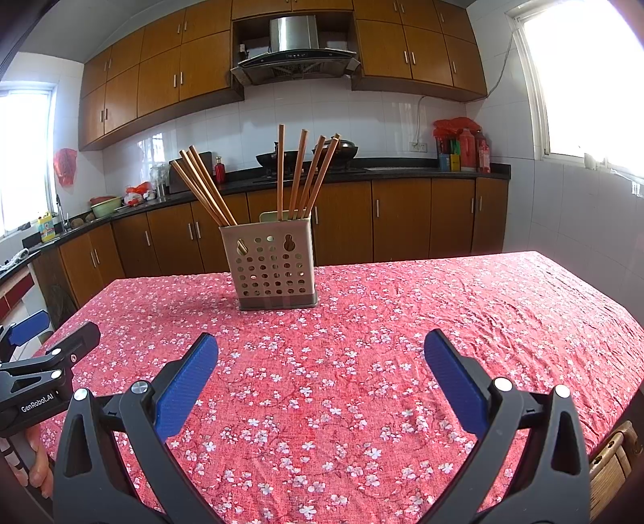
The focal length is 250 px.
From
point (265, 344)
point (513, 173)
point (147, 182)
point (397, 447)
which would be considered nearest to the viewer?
point (397, 447)

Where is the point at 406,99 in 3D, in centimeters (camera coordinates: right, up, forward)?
(73.1, 139.6, 172.2)

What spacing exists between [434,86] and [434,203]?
0.982 meters

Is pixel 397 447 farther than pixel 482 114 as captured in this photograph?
No

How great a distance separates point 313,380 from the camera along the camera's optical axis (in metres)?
0.249

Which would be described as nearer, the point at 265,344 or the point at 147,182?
the point at 265,344

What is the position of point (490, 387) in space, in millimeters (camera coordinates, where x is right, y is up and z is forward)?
(57, -42, 61)

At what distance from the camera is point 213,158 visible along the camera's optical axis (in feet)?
5.887

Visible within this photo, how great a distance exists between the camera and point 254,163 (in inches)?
72.82

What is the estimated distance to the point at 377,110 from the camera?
1.755 m

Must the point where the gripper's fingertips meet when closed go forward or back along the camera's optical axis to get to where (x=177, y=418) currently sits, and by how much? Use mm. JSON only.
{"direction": "back", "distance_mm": 63}

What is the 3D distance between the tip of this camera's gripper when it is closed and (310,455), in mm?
132

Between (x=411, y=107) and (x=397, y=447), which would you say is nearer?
(x=397, y=447)

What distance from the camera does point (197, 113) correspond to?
1.647 m

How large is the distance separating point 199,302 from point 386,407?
14.34 inches

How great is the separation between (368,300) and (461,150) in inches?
72.84

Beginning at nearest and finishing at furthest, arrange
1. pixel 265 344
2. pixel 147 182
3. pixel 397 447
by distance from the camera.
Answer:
pixel 397 447 → pixel 265 344 → pixel 147 182

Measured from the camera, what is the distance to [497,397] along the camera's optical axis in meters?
0.056

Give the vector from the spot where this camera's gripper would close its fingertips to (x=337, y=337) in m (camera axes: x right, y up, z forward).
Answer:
(0.020, -0.062, 0.186)

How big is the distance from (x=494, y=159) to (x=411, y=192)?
97.3cm

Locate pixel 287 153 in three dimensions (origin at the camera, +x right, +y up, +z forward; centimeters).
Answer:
(-21.7, 69.3, 148.2)

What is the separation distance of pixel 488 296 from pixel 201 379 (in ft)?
1.442

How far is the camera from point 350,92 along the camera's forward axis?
1.690 meters

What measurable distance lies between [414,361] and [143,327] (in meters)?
0.423

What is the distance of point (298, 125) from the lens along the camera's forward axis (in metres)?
1.769

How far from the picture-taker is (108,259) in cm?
132.2

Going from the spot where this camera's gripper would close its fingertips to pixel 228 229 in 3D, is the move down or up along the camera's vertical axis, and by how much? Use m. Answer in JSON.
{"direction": "up", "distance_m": 0.082}
